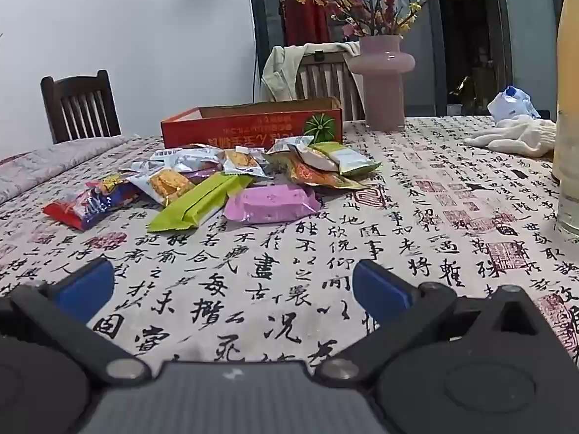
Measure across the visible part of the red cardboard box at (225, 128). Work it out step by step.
Real span ≈ 31.3 cm
Edges: (162, 133), (342, 119)
Span in pixels = √((342 - 162)² + (133 - 119)²) = 181 px
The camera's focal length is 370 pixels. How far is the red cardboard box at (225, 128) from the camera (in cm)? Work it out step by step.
Depth = focal length × real span / span in pixels = 370 × 31.3 / 181 = 64.0 cm
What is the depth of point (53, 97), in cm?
109.5
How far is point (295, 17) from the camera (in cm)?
154.0
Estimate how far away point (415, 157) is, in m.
0.50
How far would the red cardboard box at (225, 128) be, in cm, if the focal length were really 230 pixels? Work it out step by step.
Depth = focal length × real span / span in pixels = 230 × 31.3 / 181 = 39.8 cm
